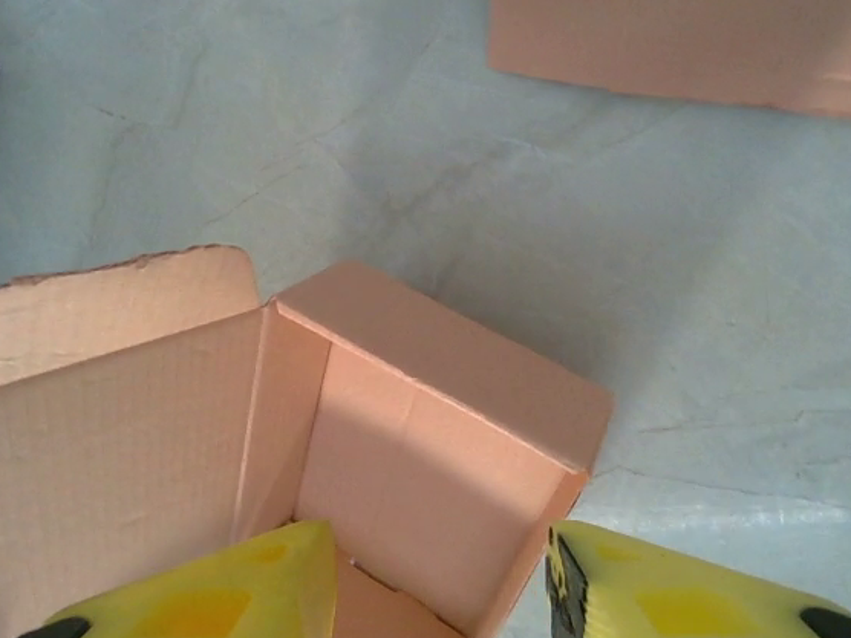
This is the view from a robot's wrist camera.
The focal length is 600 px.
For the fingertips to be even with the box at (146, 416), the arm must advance 7.1 cm.
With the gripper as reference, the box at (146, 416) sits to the left.
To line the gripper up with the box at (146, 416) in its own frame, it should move 8.1 cm left and 2.4 cm down.
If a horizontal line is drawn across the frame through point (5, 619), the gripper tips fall above it.
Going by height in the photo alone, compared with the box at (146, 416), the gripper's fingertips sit lower.
